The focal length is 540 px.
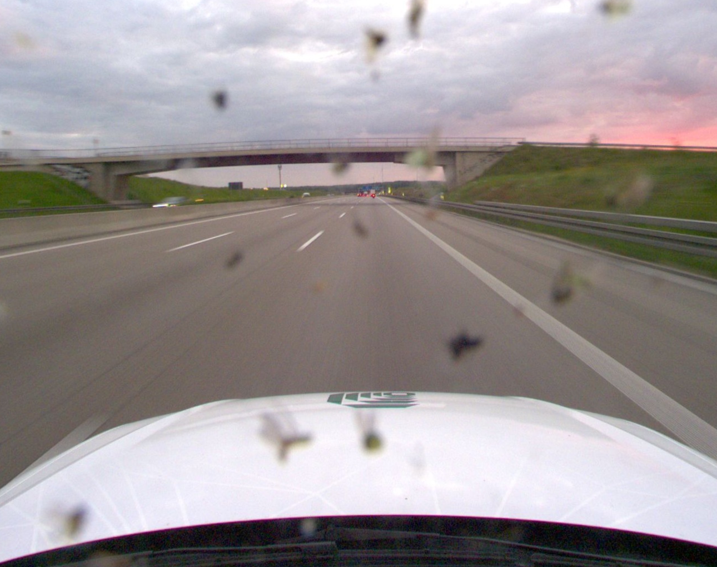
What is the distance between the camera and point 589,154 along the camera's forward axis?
5998 cm

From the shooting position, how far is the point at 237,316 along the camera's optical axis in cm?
681

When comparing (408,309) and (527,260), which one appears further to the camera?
(527,260)

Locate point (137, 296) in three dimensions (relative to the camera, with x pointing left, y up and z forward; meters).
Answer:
(3.29, -0.15, 8.23)

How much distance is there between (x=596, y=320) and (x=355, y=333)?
275 cm

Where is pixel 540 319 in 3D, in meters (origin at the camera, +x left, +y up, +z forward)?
(-2.12, -0.39, 6.41)

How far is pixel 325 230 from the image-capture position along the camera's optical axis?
20804 mm

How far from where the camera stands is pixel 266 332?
6031 millimetres

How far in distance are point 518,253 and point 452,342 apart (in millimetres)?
7831

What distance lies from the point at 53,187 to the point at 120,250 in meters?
52.7

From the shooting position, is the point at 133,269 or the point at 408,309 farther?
the point at 133,269

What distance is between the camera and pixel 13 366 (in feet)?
16.5

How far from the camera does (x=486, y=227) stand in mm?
21513

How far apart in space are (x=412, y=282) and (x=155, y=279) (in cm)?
455

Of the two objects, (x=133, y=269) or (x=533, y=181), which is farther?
(x=533, y=181)

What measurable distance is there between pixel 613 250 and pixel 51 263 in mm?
12711

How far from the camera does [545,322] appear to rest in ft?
20.8

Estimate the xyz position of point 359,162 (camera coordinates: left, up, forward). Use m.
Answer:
(-0.11, 15.94, 70.26)

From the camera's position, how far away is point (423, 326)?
6220 mm

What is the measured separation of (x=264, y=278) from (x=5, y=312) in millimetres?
3796

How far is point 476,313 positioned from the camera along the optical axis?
22.1ft

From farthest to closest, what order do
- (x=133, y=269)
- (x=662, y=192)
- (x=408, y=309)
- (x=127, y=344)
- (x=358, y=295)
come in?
1. (x=662, y=192)
2. (x=133, y=269)
3. (x=358, y=295)
4. (x=408, y=309)
5. (x=127, y=344)

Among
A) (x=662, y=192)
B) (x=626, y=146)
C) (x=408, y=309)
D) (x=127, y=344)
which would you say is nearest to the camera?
(x=127, y=344)
